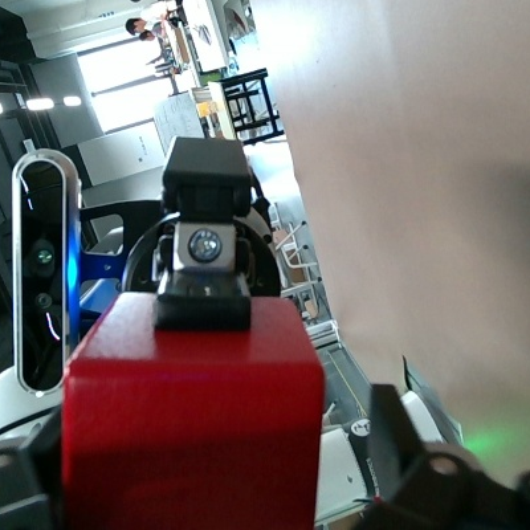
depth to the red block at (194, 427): 4.4 inches
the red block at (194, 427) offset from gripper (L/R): 0.3 inches to the left
